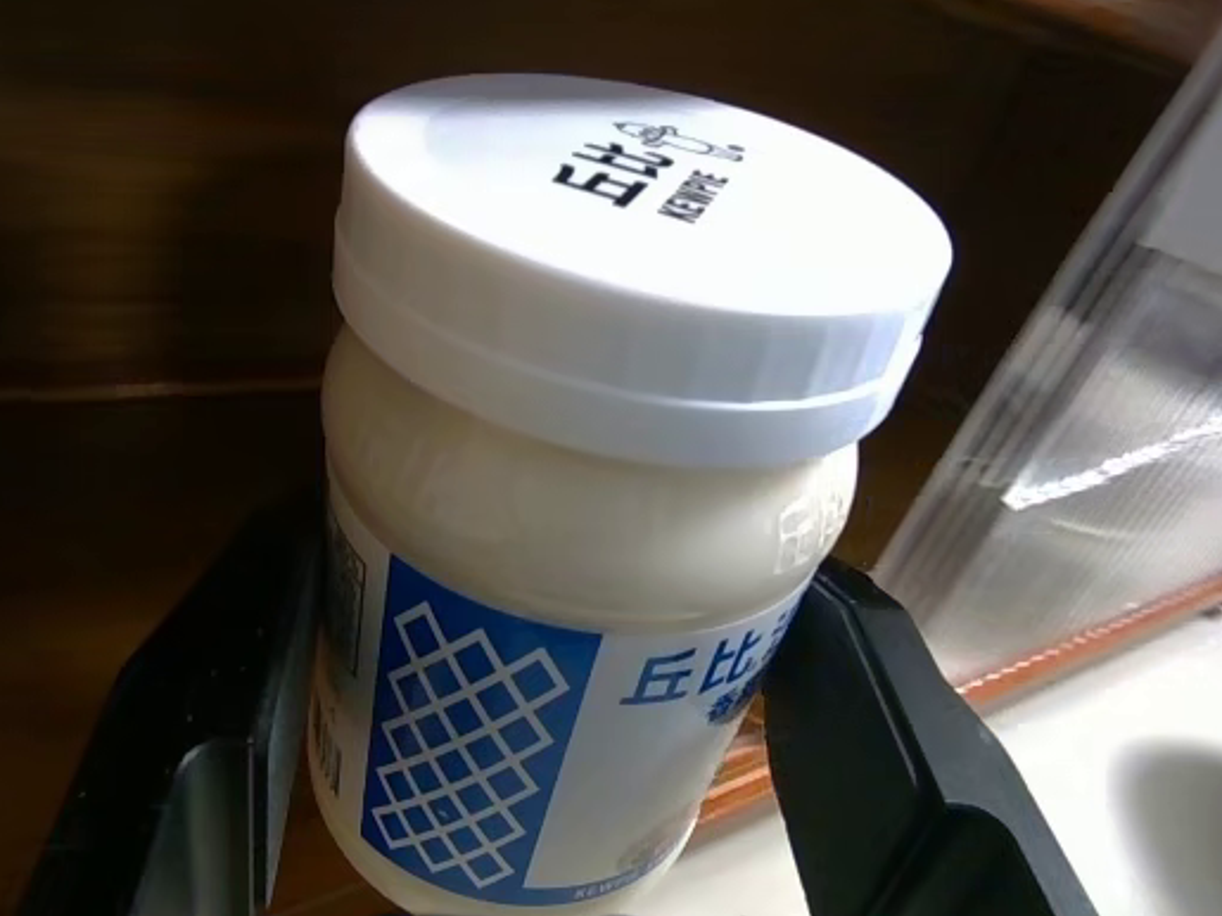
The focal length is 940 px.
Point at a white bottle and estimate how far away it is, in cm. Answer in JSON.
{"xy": [637, 309], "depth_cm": 5.8}
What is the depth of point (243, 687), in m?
0.07
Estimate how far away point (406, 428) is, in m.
0.07
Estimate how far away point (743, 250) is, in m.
0.07
